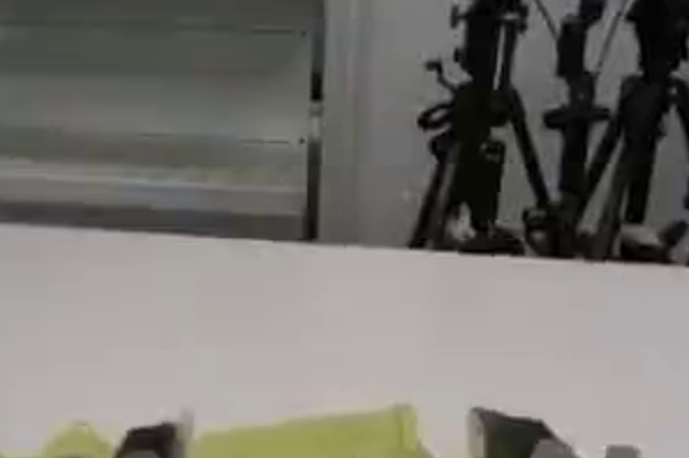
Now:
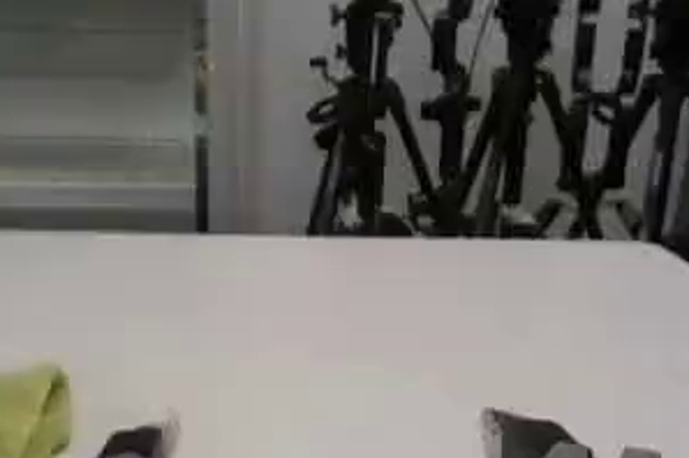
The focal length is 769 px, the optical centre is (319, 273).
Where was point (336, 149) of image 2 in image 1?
[450, 157]
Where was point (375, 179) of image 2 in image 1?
[491, 190]
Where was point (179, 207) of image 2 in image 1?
[285, 211]
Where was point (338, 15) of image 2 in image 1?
[458, 15]
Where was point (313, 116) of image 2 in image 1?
[424, 122]
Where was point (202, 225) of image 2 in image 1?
[310, 231]
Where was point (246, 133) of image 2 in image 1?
[351, 137]
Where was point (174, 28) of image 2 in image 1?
[286, 29]
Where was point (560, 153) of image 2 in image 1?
out of view
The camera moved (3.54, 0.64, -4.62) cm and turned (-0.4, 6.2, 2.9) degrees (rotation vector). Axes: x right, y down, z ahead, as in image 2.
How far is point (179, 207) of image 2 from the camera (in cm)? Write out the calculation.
Same point in image 1: (285, 211)
Lens distortion: small
With the camera's turn undone = (285, 211) rotated by (0.4, -6.2, -2.9) degrees = (198, 209)
Shift in x = 198 - 179 = 19 px
Pixels from centre = 198 - 319 = -121 px
Depth = (focal length * move right - pixels from centre * move ahead) / shift = (769 * 3.54 - (-121) * (-4.62)) / 19 = (2722.26 - 559.02) / 19 = 2163.24 / 19 = 113.9 cm
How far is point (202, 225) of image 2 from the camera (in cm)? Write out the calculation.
Same point in image 1: (310, 231)
Lens distortion: small
With the camera's turn undone = (310, 231) rotated by (0.4, -6.2, -2.9) degrees = (224, 228)
Shift in x = 224 - 202 = 22 px
Pixels from centre = 224 - 319 = -95 px
Depth = (focal length * move right - pixels from centre * move ahead) / shift = (769 * 3.54 - (-95) * (-4.62)) / 22 = (2722.26 - 438.9) / 22 = 2283.36 / 22 = 103.8 cm
